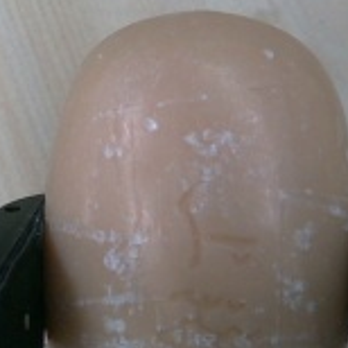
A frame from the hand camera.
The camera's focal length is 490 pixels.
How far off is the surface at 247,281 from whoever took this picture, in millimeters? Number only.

73

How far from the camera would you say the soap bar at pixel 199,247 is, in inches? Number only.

2.9

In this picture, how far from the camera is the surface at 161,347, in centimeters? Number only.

7.2

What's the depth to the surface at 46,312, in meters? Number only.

0.083

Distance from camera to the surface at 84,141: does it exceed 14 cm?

No

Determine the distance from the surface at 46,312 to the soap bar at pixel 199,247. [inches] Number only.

1.2

